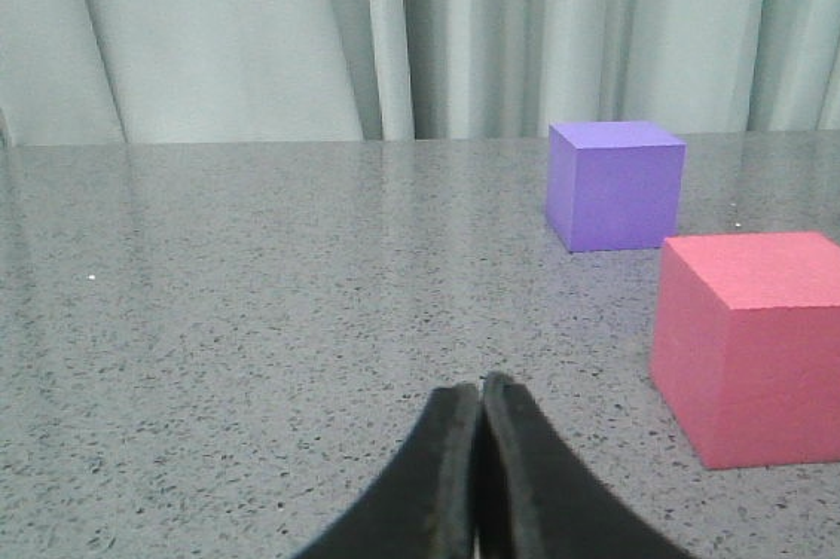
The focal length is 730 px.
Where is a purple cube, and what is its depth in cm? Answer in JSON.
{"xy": [613, 170], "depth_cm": 39.0}
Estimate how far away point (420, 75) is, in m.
0.645
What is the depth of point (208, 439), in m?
0.252
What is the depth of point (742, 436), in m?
0.234
